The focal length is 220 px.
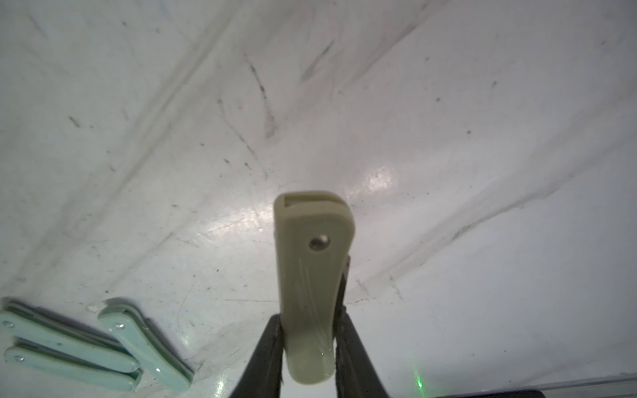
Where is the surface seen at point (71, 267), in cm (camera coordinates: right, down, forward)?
(-14.3, 3.8, 13.3)

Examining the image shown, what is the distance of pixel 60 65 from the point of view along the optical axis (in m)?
0.085

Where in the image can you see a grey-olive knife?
(312, 276)

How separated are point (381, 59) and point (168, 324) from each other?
0.646 ft

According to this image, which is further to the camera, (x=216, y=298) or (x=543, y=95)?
(x=216, y=298)

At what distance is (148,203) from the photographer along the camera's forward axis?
0.369ft

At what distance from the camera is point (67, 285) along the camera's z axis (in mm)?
141

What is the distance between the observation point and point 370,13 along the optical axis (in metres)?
0.076

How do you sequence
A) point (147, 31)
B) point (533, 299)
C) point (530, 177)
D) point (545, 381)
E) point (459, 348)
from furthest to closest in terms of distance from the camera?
1. point (545, 381)
2. point (459, 348)
3. point (533, 299)
4. point (530, 177)
5. point (147, 31)

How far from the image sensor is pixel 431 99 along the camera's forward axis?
0.088 metres

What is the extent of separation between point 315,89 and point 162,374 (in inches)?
8.67

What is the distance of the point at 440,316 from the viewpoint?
0.488 ft

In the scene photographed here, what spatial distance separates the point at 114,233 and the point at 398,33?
161mm

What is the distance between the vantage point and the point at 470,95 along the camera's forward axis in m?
0.087

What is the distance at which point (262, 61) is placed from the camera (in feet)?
0.273

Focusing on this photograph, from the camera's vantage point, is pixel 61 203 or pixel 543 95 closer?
pixel 543 95

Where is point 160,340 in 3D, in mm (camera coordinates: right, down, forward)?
(-113, 99, 167)

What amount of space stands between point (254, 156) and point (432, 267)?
11.3 centimetres
